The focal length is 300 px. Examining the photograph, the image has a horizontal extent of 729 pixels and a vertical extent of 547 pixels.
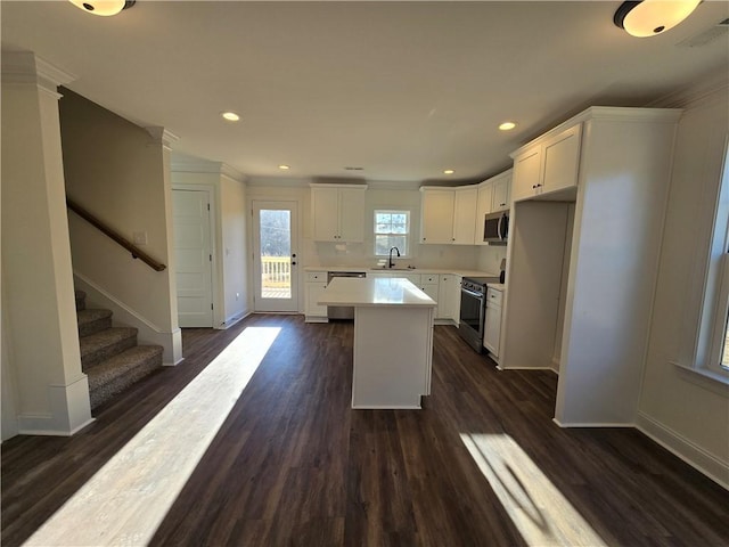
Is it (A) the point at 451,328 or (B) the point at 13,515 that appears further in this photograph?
(A) the point at 451,328

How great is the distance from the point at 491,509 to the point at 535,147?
2.81 meters

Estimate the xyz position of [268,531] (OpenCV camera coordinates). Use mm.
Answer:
(-462, 1237, 1415)

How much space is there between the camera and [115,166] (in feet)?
9.71

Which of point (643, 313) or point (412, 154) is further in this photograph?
point (412, 154)

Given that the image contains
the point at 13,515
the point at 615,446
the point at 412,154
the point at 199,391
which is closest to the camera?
the point at 13,515

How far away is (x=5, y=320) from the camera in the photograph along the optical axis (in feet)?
6.37

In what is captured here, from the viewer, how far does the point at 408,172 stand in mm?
4566

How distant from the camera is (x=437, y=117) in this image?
2455mm

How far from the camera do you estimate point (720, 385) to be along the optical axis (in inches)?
69.7

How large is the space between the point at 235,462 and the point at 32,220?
202 centimetres

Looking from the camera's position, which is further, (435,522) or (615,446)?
(615,446)

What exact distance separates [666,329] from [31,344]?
174 inches

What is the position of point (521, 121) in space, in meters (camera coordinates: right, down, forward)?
(1.33, -1.29, 2.51)

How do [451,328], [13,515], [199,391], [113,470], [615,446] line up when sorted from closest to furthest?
[13,515]
[113,470]
[615,446]
[199,391]
[451,328]

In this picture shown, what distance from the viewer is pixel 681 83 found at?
1.92 m

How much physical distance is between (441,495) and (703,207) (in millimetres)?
2408

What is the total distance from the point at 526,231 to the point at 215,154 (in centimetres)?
385

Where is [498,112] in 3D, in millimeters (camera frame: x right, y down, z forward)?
(1061, -1278, 2340)

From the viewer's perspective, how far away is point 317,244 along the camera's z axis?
5.42m

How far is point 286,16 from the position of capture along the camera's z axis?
1370 millimetres

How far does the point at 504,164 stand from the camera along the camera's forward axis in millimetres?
3996

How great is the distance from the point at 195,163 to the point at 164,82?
101 inches
